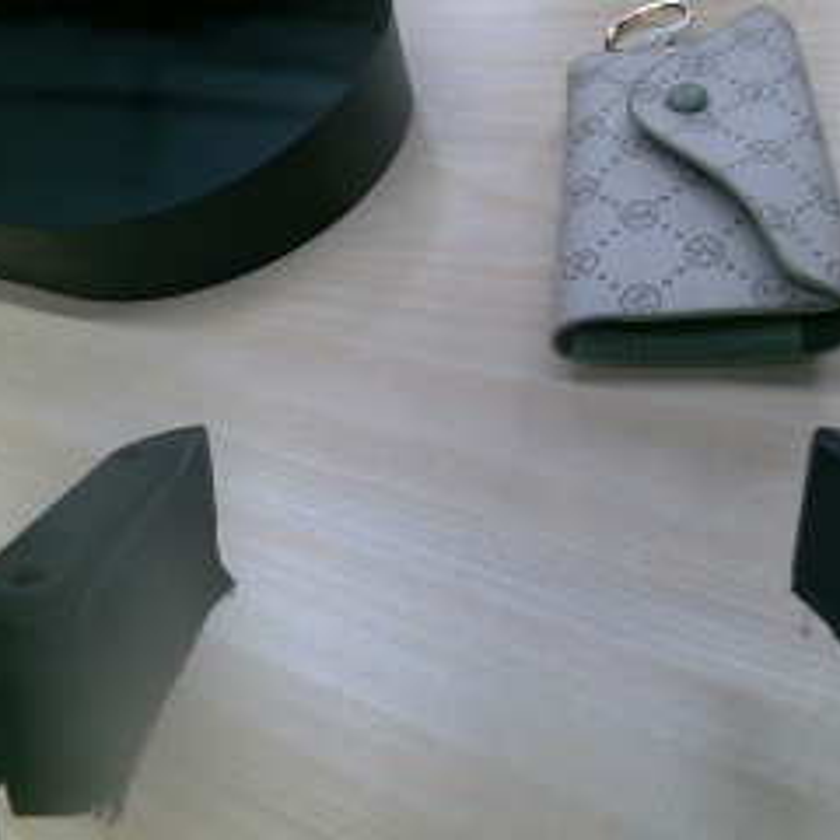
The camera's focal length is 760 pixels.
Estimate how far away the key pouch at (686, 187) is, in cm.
17.2
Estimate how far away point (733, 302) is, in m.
0.159
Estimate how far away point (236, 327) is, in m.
0.211
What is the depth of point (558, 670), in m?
0.143
